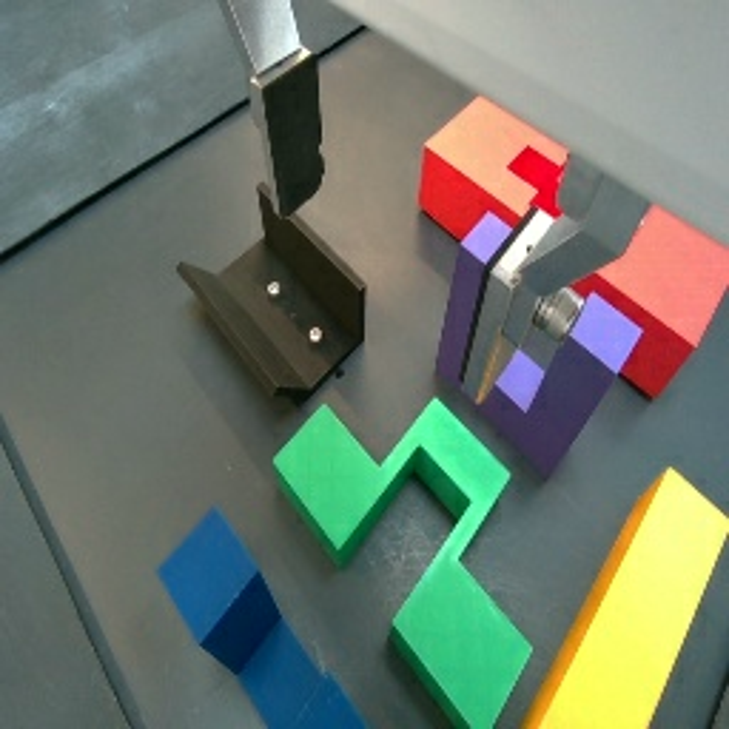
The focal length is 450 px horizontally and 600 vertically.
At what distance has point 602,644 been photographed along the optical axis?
0.23 meters

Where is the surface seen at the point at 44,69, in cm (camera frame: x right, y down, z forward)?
(-28.3, -20.1, 40.0)

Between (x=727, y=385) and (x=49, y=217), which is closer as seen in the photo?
(x=727, y=385)

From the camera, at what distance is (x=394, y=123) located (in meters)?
0.48

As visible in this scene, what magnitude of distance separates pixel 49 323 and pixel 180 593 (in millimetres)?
271

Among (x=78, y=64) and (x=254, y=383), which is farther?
(x=78, y=64)

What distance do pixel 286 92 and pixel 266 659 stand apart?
207mm

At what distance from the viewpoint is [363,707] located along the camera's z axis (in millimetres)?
244

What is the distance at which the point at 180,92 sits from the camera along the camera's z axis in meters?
0.46

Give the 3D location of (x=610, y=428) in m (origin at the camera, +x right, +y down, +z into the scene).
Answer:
(0.185, 0.035, 0.321)

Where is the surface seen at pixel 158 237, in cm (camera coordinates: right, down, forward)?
(-18.1, -8.7, 40.4)

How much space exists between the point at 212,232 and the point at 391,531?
0.26m

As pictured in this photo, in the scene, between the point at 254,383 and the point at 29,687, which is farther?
the point at 254,383

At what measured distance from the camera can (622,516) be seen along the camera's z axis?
0.959 ft

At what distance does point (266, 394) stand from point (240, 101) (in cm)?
28.8

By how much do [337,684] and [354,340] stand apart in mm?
193

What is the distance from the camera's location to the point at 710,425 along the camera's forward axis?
0.32m

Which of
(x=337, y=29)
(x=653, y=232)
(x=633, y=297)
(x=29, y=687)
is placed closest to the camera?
(x=29, y=687)

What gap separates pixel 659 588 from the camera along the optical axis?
237 millimetres

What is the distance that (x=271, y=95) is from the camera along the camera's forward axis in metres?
0.13

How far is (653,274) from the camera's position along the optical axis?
1.022ft

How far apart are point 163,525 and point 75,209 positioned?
0.27 meters

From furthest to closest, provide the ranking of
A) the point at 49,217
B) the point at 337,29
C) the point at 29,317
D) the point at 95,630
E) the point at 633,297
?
the point at 337,29
the point at 49,217
the point at 29,317
the point at 633,297
the point at 95,630
